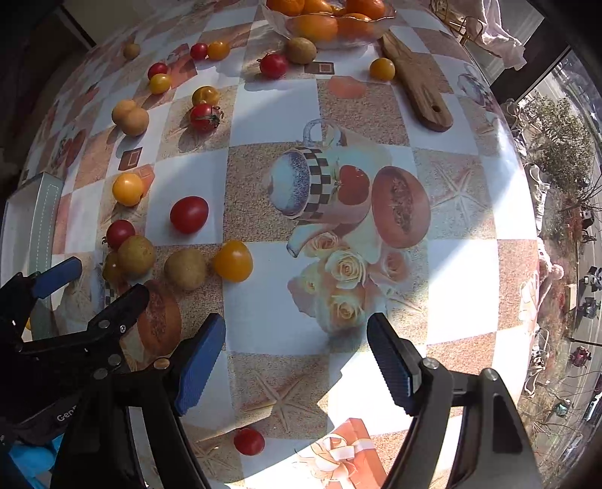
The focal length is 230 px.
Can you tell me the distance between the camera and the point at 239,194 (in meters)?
0.136

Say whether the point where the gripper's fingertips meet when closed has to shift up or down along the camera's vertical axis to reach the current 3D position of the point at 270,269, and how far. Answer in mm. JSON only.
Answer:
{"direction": "up", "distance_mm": 29}

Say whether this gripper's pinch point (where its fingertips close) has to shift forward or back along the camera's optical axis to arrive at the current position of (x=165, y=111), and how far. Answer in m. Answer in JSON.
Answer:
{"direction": "forward", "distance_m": 0.019}

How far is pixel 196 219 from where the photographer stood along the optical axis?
0.122 metres

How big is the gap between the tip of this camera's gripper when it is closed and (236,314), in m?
0.036

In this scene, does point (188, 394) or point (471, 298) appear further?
point (471, 298)

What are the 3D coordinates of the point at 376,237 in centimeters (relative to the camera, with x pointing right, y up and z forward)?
(4.8, 1.1, 12.9)

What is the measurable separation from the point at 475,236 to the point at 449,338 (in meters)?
0.071

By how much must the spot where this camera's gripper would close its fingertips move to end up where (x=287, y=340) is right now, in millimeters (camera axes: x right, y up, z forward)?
(-6, -12, -2)

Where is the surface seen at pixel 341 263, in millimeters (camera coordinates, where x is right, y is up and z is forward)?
(26, -4, 129)

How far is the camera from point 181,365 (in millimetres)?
72

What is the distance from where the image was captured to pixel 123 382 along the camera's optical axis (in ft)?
0.197

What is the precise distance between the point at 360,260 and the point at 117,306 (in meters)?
0.144

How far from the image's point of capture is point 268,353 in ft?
0.417

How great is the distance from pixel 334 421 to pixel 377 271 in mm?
100

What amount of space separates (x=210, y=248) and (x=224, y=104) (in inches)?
4.41

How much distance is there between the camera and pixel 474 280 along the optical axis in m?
0.120

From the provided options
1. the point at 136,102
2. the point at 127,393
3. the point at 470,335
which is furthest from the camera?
the point at 136,102

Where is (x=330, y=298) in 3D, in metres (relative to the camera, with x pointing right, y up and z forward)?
(0.020, -0.024, 0.128)

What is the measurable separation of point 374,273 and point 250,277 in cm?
7.1

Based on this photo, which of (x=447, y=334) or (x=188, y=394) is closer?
(x=188, y=394)

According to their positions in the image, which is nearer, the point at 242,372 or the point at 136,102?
the point at 242,372

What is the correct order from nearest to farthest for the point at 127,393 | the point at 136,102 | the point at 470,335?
1. the point at 127,393
2. the point at 470,335
3. the point at 136,102

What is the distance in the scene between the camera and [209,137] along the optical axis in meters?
0.143

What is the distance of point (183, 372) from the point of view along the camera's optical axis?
0.225 feet

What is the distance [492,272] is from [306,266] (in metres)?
0.132

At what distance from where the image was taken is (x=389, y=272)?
127mm
